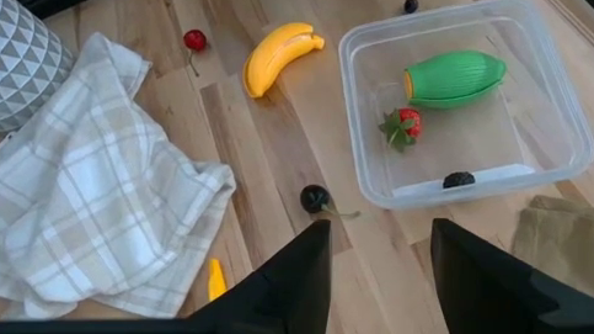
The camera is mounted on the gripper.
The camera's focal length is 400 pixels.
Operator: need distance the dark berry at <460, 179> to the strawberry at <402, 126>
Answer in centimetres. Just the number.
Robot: 6.6
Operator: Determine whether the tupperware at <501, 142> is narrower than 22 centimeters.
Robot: yes
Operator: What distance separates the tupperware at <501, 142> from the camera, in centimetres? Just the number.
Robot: 35.9
